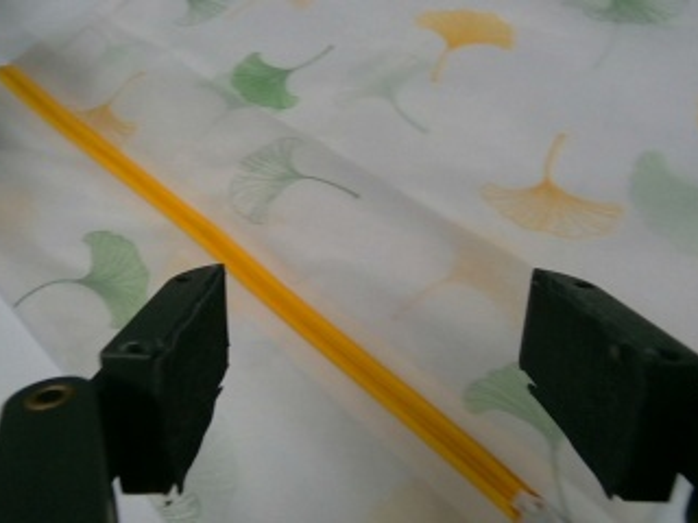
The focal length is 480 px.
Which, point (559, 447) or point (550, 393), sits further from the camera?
point (559, 447)

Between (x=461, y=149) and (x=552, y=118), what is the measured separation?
0.157ft

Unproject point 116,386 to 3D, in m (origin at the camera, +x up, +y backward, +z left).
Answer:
(-0.018, -0.066, 0.033)

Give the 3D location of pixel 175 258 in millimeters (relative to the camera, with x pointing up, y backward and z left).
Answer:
(2, -219, 81)

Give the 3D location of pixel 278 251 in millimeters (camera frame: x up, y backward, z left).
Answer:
(4, -215, 32)

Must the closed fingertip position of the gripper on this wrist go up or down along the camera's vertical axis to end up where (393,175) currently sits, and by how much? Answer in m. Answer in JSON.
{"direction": "up", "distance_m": 0.048}

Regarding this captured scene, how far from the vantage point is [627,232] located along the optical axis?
7.96 inches

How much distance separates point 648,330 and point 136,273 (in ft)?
0.666

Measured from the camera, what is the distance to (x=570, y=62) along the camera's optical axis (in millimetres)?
252

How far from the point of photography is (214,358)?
0.089 meters

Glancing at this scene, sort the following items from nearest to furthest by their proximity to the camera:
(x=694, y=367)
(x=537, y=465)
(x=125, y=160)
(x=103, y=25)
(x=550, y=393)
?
(x=694, y=367) → (x=550, y=393) → (x=537, y=465) → (x=125, y=160) → (x=103, y=25)

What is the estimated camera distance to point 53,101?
0.283 meters

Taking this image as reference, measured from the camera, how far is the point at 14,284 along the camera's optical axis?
22.3 centimetres

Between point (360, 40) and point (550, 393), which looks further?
point (360, 40)

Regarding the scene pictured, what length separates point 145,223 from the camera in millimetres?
230

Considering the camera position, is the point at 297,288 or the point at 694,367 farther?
the point at 297,288

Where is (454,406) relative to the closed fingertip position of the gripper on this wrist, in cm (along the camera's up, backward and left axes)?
(-4.7, -6.3, -3.5)

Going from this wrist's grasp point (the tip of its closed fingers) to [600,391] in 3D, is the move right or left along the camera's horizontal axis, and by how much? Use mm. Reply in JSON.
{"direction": "right", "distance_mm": 39}

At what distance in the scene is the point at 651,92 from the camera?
0.775 feet

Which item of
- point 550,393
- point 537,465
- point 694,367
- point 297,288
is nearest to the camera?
point 694,367

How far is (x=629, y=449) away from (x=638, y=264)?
142 mm

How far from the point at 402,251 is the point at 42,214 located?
188 mm

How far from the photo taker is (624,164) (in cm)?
21.9

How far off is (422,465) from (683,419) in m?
0.108

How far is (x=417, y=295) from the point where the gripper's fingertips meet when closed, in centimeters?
9.0

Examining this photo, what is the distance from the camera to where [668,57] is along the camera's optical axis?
245 millimetres

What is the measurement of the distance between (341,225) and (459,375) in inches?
3.32
